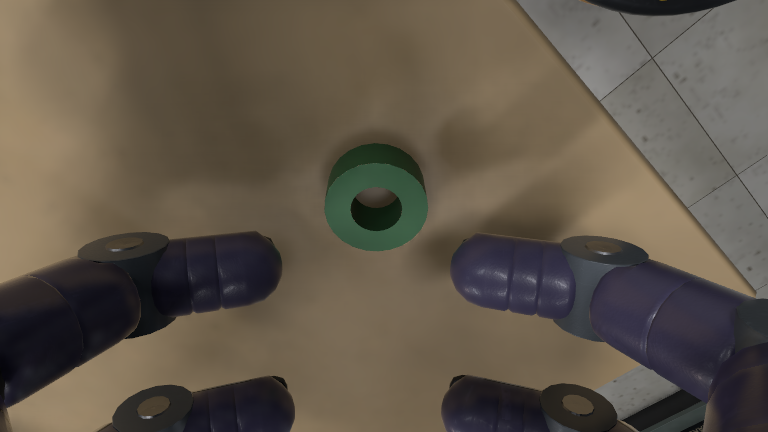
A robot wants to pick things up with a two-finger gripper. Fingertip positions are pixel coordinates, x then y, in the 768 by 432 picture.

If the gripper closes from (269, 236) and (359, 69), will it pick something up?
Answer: No

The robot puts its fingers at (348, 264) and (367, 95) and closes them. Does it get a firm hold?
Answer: Yes

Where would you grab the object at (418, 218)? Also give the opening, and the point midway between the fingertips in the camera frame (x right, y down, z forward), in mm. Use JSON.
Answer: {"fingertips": [[292, 191], [460, 190]], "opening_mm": 55, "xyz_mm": [-2, -8, 155]}

